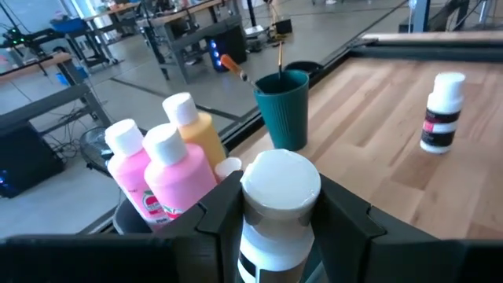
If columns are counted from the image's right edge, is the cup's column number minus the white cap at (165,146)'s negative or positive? Negative
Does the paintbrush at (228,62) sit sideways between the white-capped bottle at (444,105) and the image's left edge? Yes
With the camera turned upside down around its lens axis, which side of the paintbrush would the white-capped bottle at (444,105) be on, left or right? Left
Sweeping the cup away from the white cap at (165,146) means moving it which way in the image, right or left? Right
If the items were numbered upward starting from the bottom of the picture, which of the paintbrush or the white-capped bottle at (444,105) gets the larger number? The paintbrush
